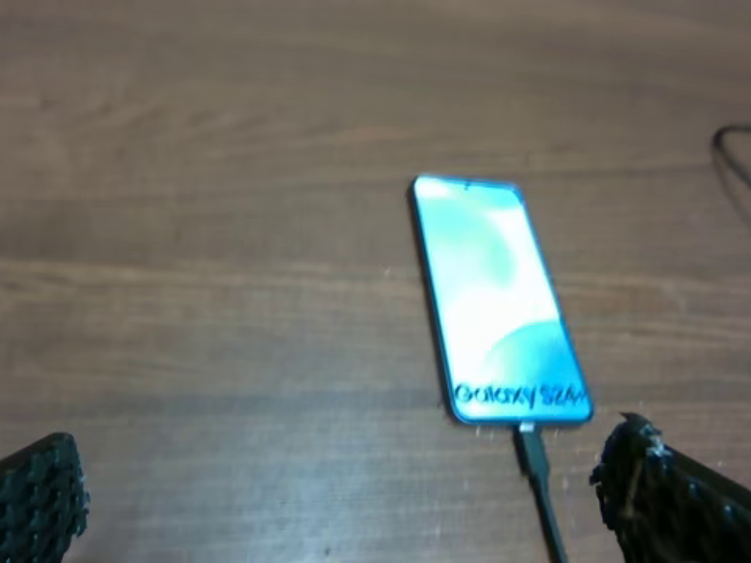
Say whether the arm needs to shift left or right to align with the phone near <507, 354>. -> Horizontally, the phone near <507, 354> is offset from the gripper to the right.
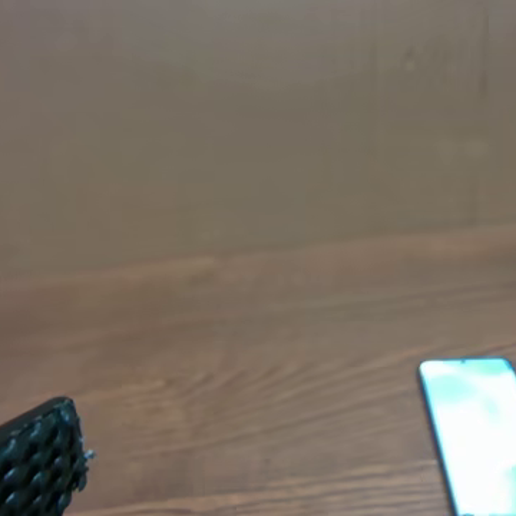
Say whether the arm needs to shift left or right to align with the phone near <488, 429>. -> Horizontally, the phone near <488, 429> is offset from the gripper to the right.
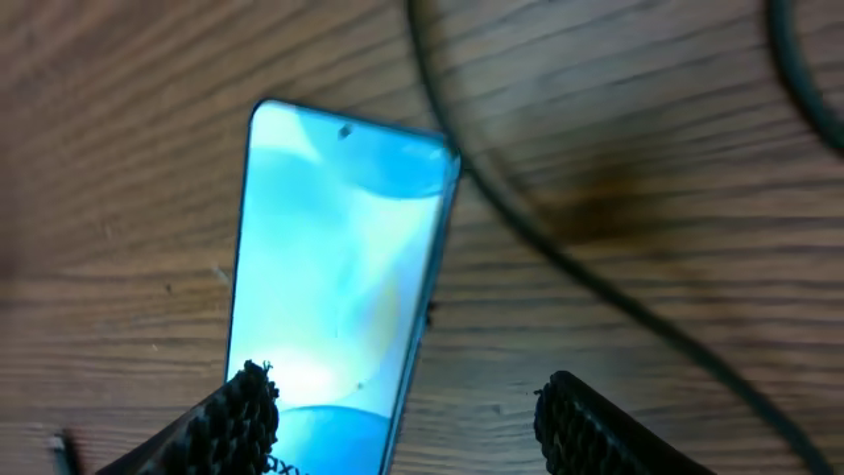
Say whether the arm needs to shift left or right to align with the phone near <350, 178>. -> Horizontally, the phone near <350, 178> is offset from the gripper to the left.
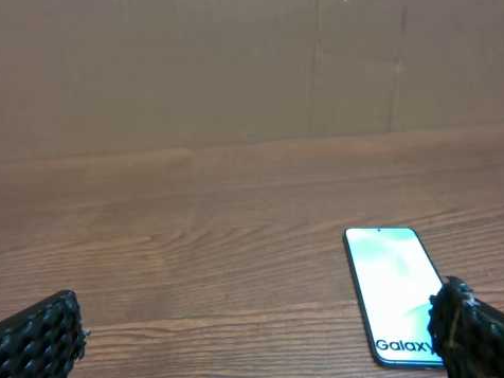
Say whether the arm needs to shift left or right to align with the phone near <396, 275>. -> Horizontally, the phone near <396, 275> is offset from the gripper to the right.
